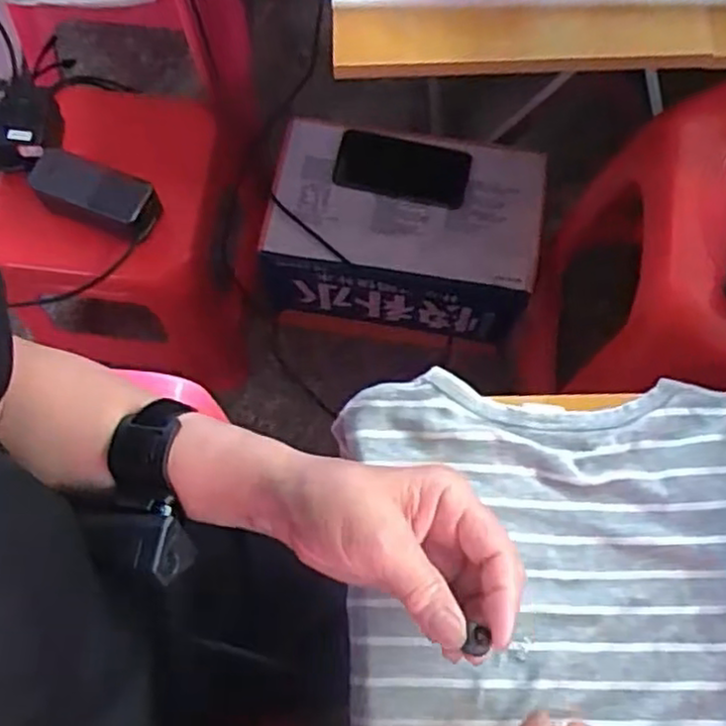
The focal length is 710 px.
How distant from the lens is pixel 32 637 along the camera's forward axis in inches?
11.65

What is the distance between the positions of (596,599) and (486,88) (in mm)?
898

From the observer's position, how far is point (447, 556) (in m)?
0.35

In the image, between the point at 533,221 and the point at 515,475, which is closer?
the point at 515,475

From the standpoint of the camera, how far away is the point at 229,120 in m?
0.94

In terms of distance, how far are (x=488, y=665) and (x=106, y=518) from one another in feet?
0.72

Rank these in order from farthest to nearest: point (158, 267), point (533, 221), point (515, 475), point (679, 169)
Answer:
point (533, 221) → point (158, 267) → point (679, 169) → point (515, 475)

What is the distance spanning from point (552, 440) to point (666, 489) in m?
0.07

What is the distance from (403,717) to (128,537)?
17.4 cm

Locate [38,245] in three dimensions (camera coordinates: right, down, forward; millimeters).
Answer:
(-354, -128, 770)

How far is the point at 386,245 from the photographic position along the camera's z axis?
2.814 feet

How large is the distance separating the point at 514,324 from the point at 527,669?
0.54m

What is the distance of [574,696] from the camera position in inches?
14.73

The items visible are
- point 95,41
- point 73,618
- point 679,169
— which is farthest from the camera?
point 95,41

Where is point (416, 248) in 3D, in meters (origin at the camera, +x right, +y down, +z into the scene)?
(0.064, -0.137, 0.858)

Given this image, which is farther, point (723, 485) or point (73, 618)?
point (723, 485)

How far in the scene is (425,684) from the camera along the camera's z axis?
37.9 centimetres

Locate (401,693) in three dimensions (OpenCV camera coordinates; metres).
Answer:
(0.021, 0.179, 0.378)

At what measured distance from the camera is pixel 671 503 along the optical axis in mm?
407

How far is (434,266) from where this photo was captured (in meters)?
0.85

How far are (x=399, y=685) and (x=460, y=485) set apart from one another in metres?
0.12

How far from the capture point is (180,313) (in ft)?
2.65

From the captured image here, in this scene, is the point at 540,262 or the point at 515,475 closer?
the point at 515,475
